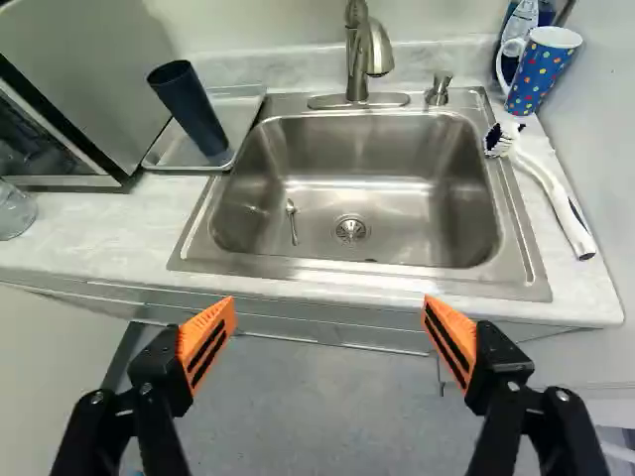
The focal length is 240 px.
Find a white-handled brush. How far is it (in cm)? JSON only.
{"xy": [501, 143], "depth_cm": 43.7}
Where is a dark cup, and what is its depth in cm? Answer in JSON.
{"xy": [175, 81], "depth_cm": 42.0}
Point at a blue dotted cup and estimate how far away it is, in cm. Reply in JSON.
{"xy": [550, 47], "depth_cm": 39.8}
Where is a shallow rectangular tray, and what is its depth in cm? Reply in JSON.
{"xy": [173, 153], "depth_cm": 59.4}
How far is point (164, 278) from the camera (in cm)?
42.5
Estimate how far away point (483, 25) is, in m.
0.53
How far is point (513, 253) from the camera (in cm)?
37.5
